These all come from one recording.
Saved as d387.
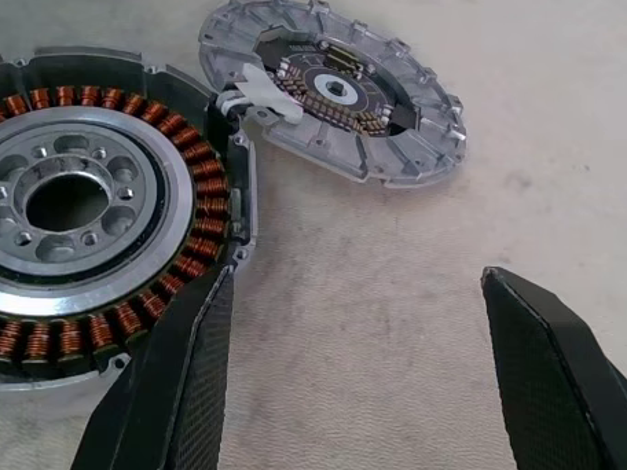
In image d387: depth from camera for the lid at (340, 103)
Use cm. 16.8
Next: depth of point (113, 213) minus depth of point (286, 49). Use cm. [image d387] -5.5
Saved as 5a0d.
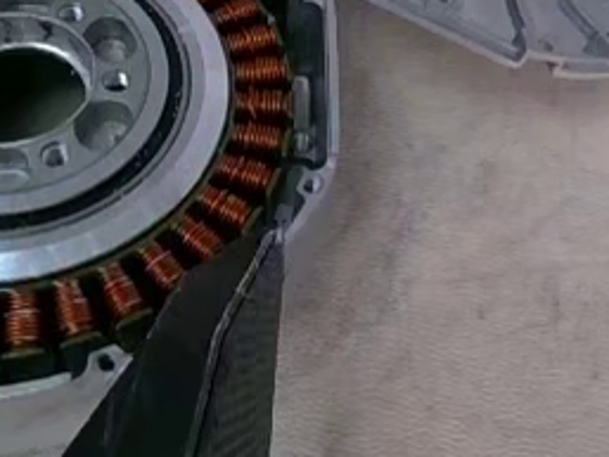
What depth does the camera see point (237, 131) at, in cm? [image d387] 13.6
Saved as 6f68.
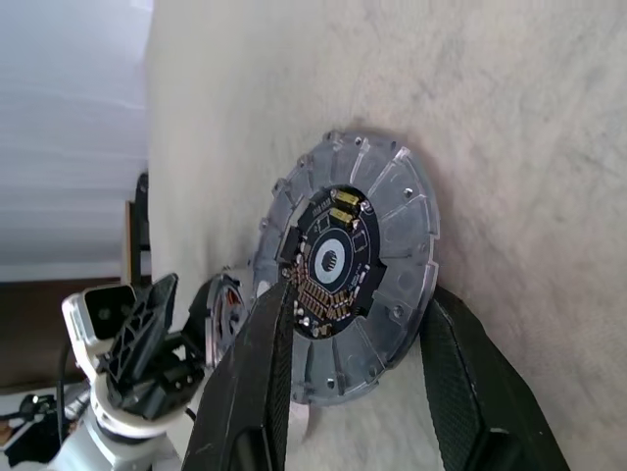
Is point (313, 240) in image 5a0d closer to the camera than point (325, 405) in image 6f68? No.
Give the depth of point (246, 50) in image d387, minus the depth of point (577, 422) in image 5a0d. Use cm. 2.4
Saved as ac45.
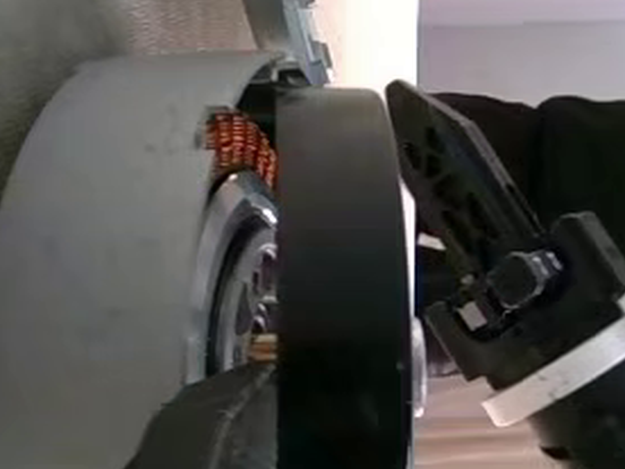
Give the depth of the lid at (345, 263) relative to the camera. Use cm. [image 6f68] 12.5
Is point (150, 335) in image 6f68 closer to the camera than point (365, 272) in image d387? No.
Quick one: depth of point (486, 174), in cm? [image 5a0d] 15.6
